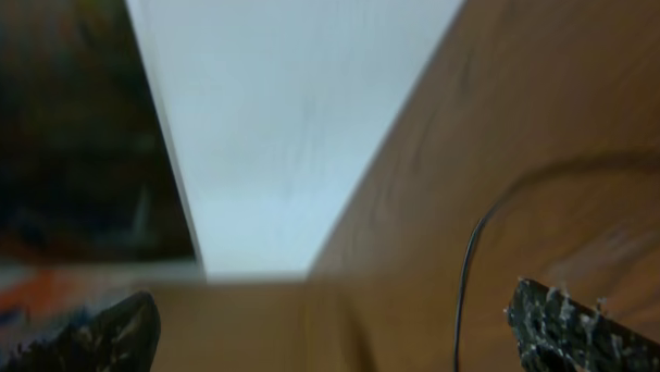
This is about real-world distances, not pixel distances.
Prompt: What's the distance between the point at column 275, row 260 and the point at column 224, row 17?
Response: 874 millimeters or so.

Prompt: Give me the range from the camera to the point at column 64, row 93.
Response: 1026 millimeters, roughly.

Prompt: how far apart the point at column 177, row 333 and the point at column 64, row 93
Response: About 804 millimeters apart.

